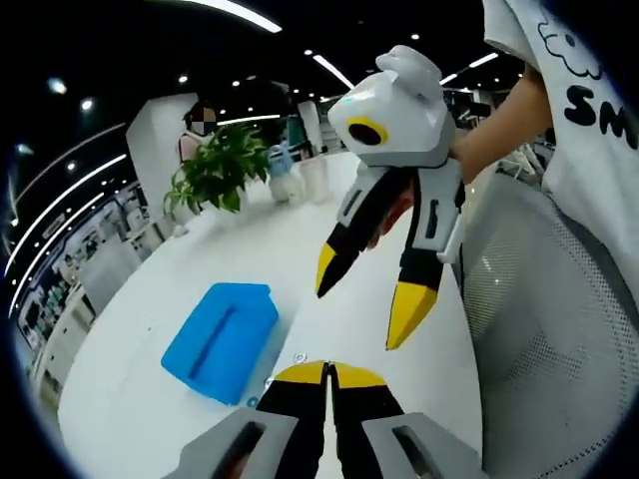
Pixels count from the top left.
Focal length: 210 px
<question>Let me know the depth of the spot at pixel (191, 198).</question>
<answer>In this image, the depth of the spot at pixel (191, 198) is roughly 0.522 meters.</answer>
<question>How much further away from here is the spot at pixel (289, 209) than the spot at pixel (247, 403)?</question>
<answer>The front-to-back separation from the spot at pixel (247, 403) back to the spot at pixel (289, 209) is 0.466 meters.</answer>
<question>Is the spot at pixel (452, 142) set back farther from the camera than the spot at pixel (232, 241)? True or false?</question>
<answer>false</answer>
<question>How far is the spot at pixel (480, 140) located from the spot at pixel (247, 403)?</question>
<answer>The spot at pixel (480, 140) and the spot at pixel (247, 403) sit about 0.380 meters from each other.</answer>
